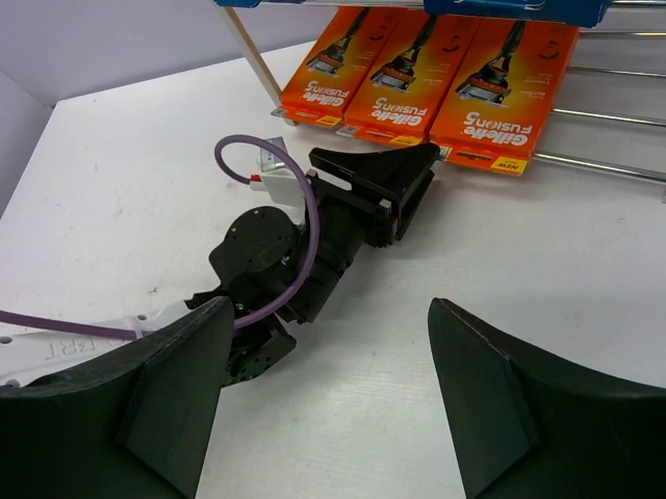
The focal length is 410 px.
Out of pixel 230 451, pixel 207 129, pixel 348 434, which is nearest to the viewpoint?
pixel 348 434

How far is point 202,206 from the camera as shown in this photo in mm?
561

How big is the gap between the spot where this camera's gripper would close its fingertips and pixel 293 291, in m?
0.171

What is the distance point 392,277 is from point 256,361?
0.530 feet

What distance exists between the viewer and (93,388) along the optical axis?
0.217 ft

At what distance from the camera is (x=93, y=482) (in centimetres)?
6.8

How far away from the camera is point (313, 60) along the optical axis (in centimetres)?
52.5

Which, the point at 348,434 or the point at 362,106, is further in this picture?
the point at 362,106

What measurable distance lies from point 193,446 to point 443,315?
0.080m

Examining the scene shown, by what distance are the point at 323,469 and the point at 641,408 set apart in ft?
1.217

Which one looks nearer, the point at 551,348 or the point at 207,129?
the point at 551,348

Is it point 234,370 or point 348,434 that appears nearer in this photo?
point 234,370

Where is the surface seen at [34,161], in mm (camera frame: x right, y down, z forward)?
(-560, -164, 766)

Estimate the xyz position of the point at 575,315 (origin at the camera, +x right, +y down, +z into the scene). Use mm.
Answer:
(210, 58, 349)

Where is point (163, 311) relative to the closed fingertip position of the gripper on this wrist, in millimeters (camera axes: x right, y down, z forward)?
(-131, 32, 177)

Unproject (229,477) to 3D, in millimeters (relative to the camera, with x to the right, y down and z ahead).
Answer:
(-98, 221, 391)

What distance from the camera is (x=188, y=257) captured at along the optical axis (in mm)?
530

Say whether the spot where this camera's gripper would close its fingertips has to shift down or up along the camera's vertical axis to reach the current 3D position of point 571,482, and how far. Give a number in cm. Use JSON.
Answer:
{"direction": "down", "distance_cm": 1.7}

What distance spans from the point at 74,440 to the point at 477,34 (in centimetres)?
51.1

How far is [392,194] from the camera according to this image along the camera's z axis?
352 millimetres

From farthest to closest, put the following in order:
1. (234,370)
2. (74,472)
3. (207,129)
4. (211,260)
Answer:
(207,129) > (234,370) > (211,260) > (74,472)

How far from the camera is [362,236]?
37.2cm

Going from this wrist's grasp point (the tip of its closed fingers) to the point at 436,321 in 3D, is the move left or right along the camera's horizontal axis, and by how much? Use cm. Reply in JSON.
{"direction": "right", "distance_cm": 3.8}

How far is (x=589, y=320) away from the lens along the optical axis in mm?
343

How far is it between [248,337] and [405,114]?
27.9 centimetres

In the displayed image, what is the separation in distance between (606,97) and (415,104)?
0.198 meters

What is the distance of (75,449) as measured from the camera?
0.061 metres
